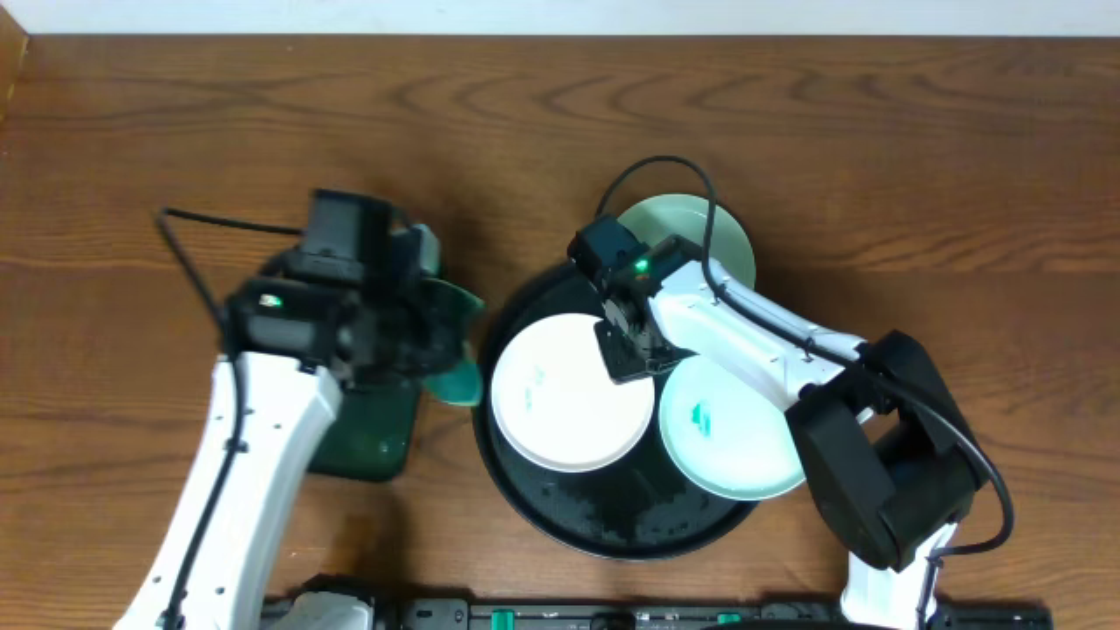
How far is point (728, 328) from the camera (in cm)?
56.7
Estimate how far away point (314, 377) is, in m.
0.481
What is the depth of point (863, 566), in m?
0.590
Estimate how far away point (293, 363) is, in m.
0.482
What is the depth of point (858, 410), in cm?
51.8
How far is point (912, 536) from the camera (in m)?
0.488
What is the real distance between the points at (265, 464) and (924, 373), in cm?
39.3
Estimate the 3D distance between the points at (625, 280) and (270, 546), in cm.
33.5
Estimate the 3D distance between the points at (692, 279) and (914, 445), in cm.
20.3
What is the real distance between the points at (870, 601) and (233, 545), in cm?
47.3
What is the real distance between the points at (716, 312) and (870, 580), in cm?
23.1
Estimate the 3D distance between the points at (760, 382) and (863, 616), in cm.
25.0
